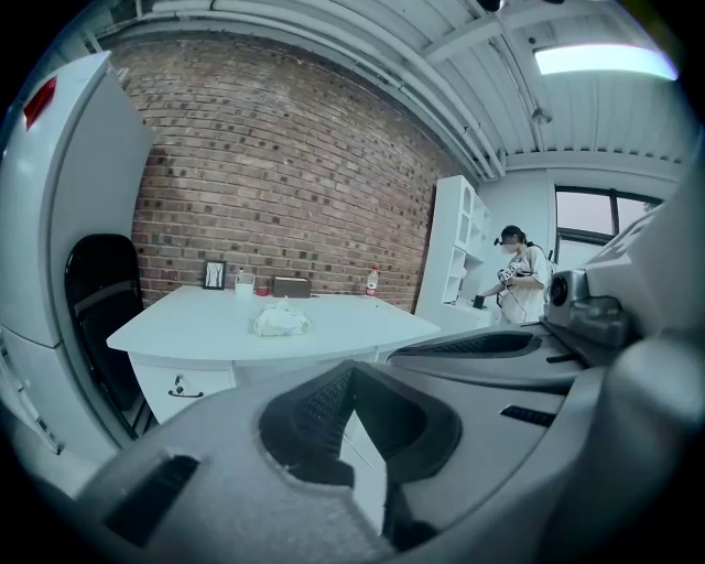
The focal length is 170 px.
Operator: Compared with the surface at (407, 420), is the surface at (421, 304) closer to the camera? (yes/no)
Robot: No.
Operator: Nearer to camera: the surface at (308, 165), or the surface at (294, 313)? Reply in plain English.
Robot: the surface at (294, 313)
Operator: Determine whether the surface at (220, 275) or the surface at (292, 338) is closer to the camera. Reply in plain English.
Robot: The surface at (292, 338) sits closer.
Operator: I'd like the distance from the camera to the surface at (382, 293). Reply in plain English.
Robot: It's 1326 mm away.
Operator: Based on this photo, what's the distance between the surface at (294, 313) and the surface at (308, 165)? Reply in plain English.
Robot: Looks like 859 mm.
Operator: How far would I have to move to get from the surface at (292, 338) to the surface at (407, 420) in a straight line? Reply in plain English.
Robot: Best guess: 476 mm.
